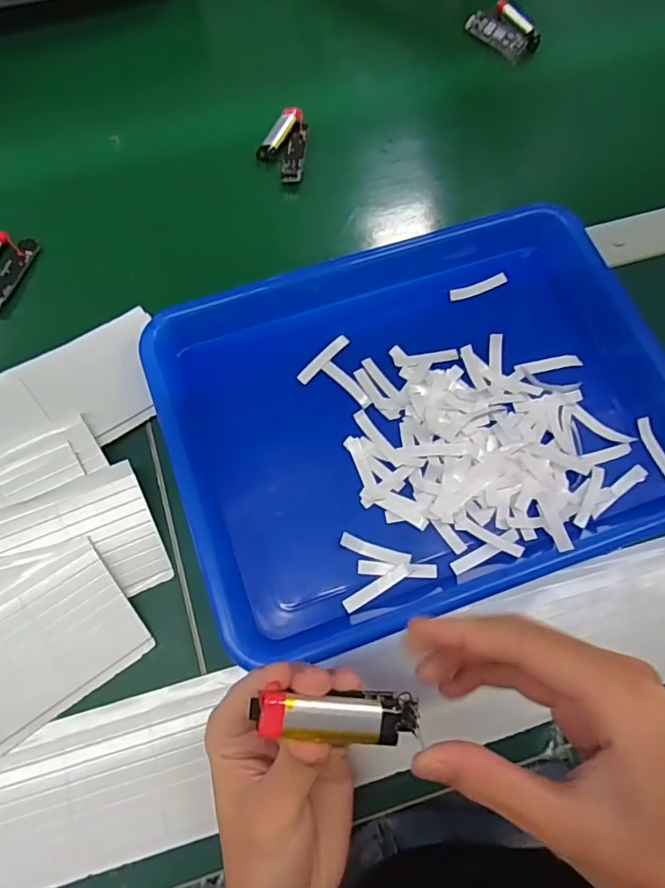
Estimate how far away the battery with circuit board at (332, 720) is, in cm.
21.2
